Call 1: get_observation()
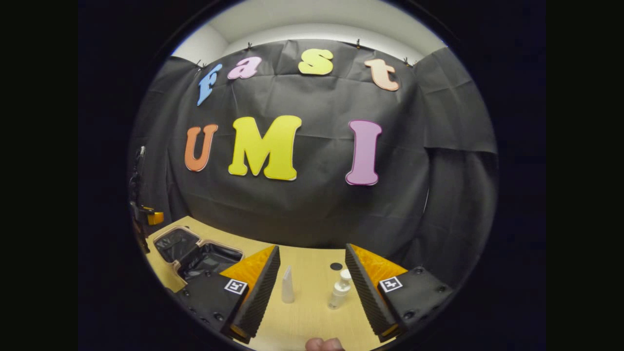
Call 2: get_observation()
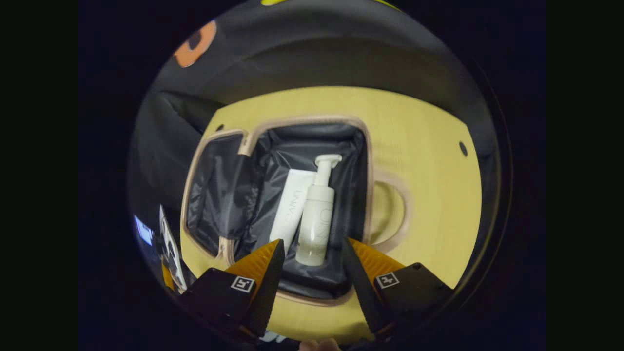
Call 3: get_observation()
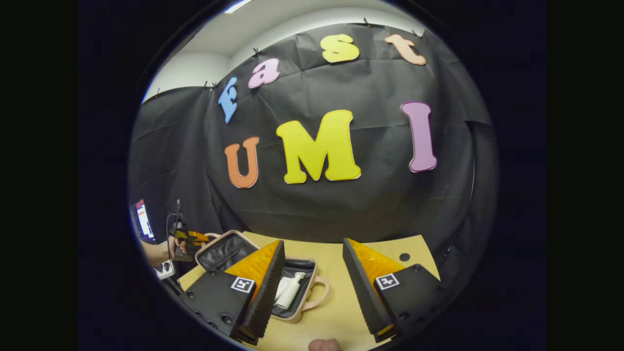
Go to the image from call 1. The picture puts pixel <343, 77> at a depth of 59.9 cm.
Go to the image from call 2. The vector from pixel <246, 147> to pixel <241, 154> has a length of 1.4 cm.
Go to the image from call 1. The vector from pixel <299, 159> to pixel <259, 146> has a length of 20.0 cm.
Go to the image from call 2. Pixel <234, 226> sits 21.0 cm from the camera.
